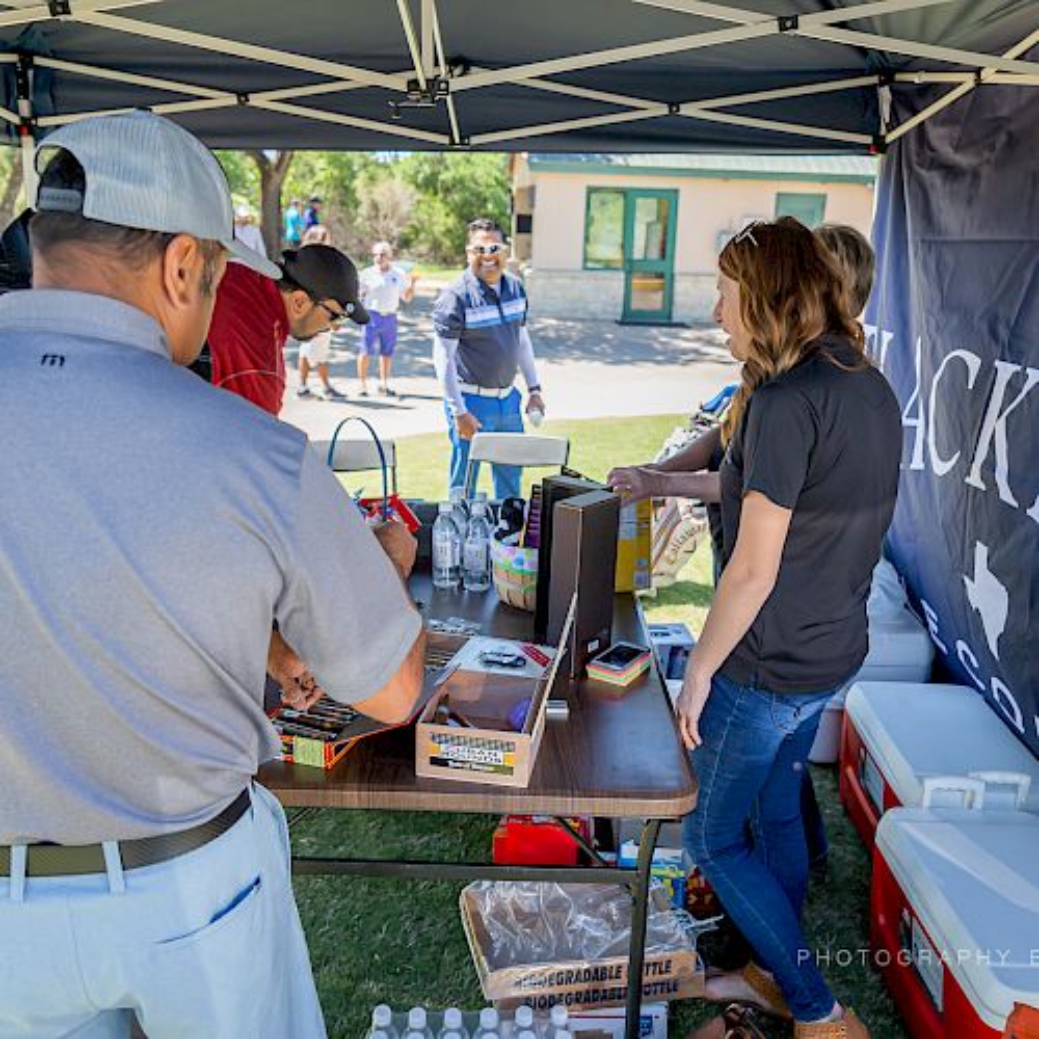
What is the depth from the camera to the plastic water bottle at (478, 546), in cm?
273.4
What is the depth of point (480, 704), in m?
1.697
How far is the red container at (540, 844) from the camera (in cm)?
270.3
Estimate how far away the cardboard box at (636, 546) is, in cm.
268.4
